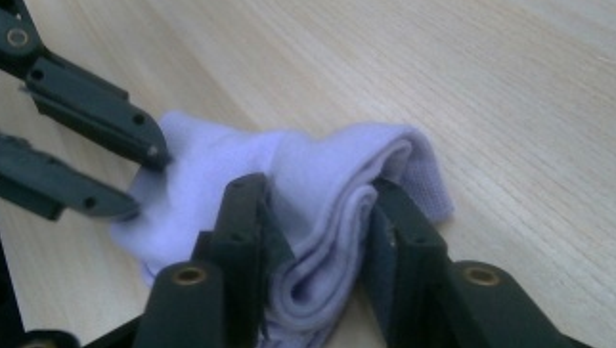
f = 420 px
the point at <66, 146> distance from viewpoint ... 17 cm
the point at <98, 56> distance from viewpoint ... 18 cm
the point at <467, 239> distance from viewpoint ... 11 cm
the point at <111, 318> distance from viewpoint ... 13 cm
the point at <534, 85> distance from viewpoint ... 12 cm
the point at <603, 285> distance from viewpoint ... 10 cm
